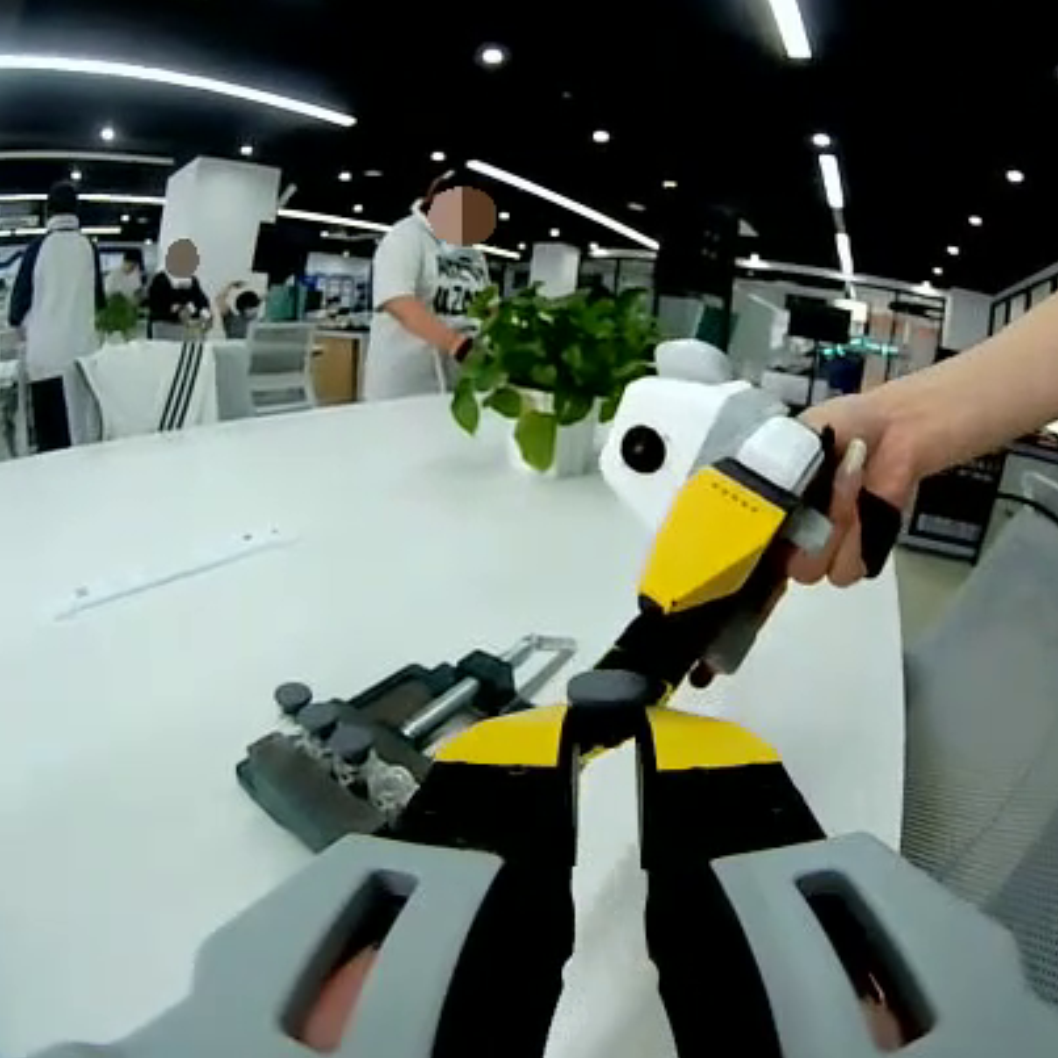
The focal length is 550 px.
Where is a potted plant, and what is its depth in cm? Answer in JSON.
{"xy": [550, 363], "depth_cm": 76.7}
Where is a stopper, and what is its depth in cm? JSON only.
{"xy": [605, 691], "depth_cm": 11.7}
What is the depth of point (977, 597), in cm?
35.7
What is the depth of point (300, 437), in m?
0.939
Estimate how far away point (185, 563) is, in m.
0.420
